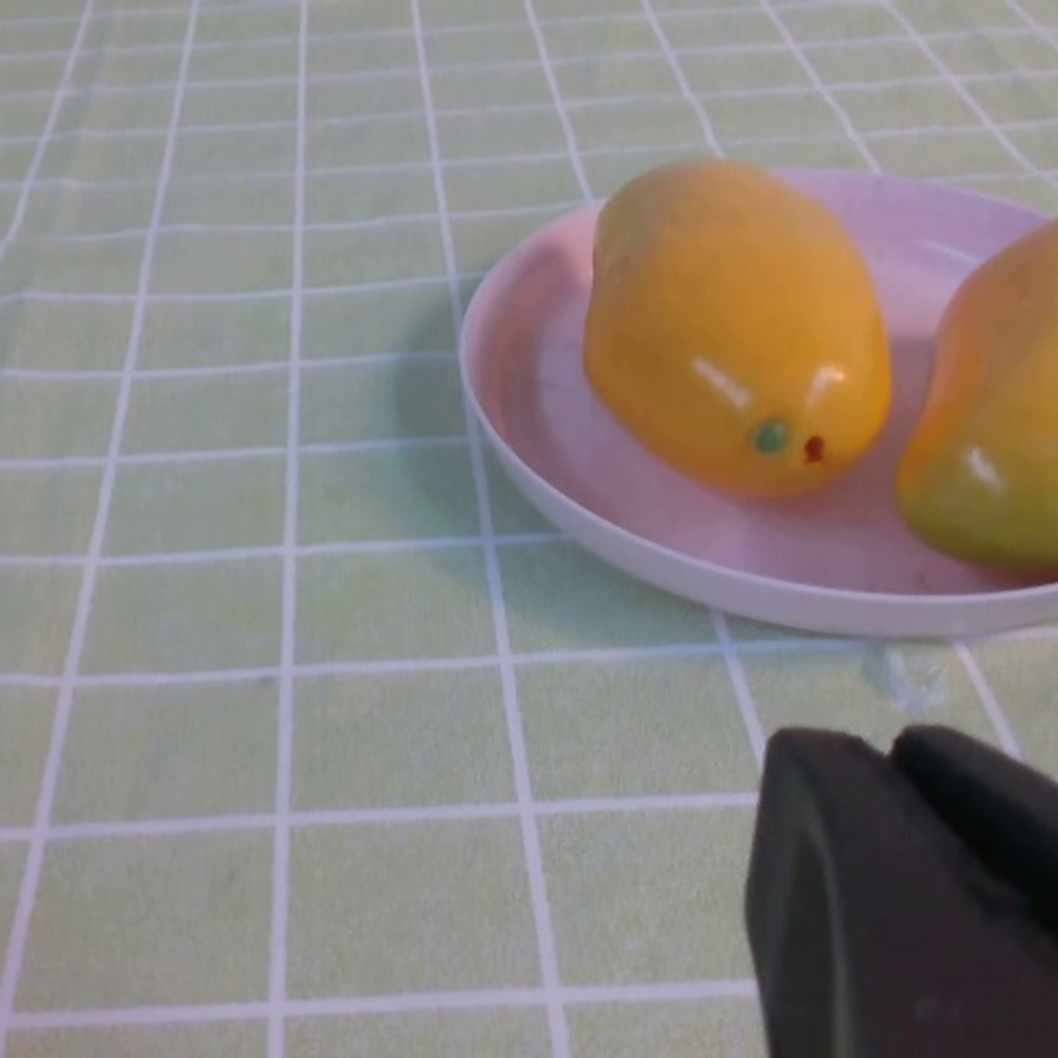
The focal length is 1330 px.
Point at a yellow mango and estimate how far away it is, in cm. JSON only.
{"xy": [984, 474], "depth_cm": 27.5}
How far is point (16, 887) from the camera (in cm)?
26.0
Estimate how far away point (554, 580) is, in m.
0.314
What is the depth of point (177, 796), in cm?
27.4
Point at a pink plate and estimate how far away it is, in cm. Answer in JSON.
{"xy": [832, 560], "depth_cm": 30.9}
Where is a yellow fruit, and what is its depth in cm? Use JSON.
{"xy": [732, 329], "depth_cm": 28.9}
